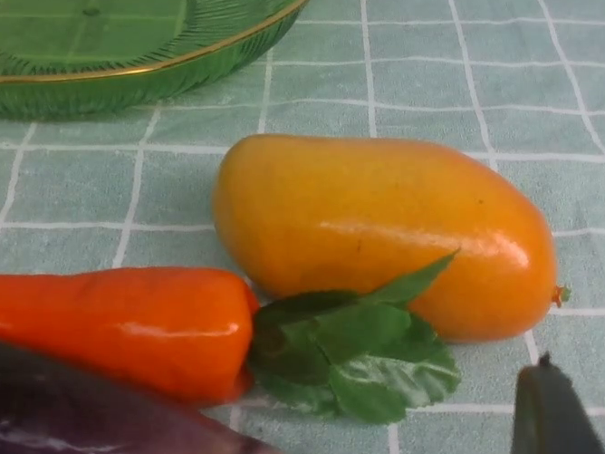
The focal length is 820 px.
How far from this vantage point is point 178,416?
0.222 m

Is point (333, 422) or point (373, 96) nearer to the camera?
point (333, 422)

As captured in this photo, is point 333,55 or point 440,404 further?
point 333,55

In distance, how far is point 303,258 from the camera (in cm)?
25.5

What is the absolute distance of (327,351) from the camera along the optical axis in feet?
0.781

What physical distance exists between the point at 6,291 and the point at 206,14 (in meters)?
0.226

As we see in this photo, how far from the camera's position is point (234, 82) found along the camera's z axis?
0.389 meters

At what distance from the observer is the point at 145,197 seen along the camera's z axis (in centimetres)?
32.9

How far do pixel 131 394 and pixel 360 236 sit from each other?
0.267ft

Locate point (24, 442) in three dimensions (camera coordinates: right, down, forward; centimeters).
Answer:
(-7.1, 5.5, 21.2)

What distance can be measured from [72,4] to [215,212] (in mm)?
211

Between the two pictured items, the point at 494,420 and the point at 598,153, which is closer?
the point at 494,420

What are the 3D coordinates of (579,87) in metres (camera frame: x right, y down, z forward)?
(0.133, -0.067, 0.393)

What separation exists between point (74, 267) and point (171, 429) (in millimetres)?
104

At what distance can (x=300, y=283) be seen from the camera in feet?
0.849

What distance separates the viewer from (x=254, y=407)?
259mm

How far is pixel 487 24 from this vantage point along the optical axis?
43.5cm

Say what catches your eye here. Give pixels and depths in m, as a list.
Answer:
- mango (380,235): 0.250 m
